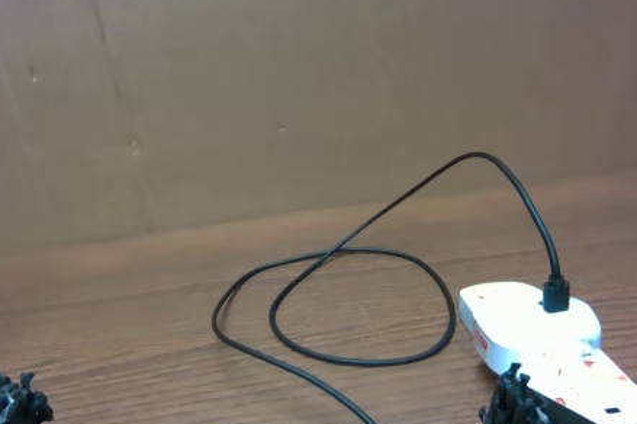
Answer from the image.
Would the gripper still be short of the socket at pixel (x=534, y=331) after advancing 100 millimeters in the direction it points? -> yep
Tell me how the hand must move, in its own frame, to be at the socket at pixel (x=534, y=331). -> right 16.7 centimeters; down 10.6 centimeters; forward 16.5 centimeters
